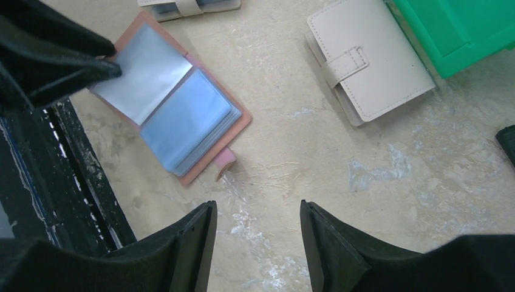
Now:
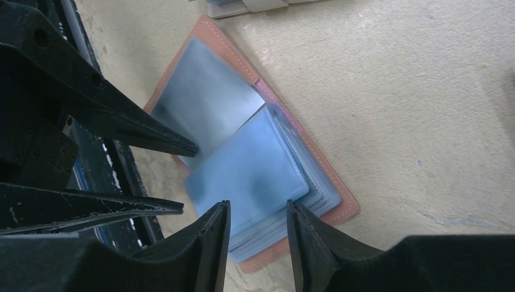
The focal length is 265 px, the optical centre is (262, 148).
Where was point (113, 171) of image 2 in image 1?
[60, 144]
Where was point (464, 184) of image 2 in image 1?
[298, 93]
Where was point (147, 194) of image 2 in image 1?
[96, 155]
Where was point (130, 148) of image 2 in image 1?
[80, 119]
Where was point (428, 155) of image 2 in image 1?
[281, 82]
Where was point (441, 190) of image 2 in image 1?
[289, 98]
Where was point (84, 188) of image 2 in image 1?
[23, 167]
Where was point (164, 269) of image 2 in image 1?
on the gripper
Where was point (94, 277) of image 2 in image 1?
on the gripper
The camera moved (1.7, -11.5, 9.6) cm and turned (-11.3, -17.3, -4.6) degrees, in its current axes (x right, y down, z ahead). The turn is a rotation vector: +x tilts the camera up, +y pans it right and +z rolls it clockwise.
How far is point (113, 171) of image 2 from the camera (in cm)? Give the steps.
Same point in image 1: (60, 144)
Lens distortion: small
Corrected for the turn = (60, 144) rotated by (11.3, 17.3, 4.6) degrees = (165, 84)
Parallax in y = 84 − 171 = -87 px
Pixels from centre = 84 − 148 = -64 px
Depth = (focal length × move down − pixels from centre × move ahead) / parallax = (265 × (-11.5) − (-64) × 9.6) / (-87) = (-3047.5 − (-614.4)) / (-87) = -2433.1 / (-87) = 28.0 cm
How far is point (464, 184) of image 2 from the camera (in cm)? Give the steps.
Same point in image 1: (298, 93)
Lens distortion: small
Corrected for the turn = (298, 93) rotated by (11.3, 17.3, 4.6) degrees = (399, 34)
Parallax in y = 34 − 184 = -150 px
Pixels from centre = 34 − 148 = -114 px
Depth = (focal length × move down − pixels from centre × move ahead) / parallax = (265 × (-11.5) − (-114) × 9.6) / (-150) = (-3047.5 − (-1094.4)) / (-150) = -1953.1 / (-150) = 13.0 cm
